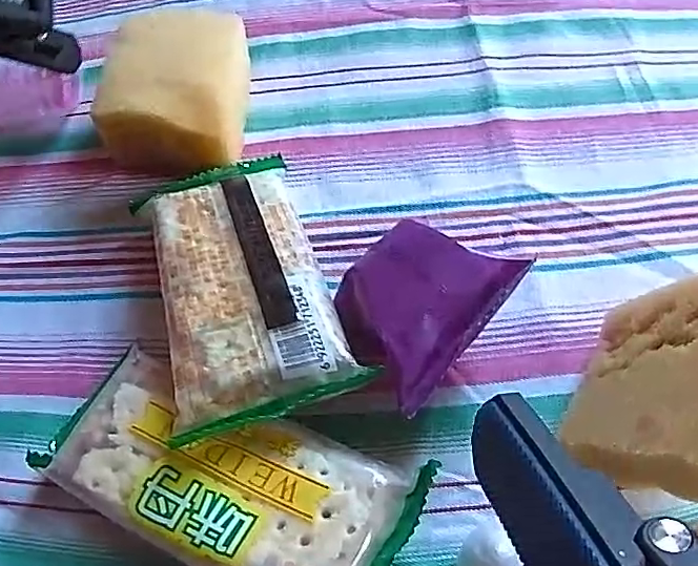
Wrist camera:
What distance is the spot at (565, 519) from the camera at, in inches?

3.4 in

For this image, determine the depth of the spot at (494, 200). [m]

0.237 m

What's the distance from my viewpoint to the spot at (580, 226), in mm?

229 mm

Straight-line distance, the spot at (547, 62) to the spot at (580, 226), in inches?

3.5 in

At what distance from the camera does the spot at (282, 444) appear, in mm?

177 mm

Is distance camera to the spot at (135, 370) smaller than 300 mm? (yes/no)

yes

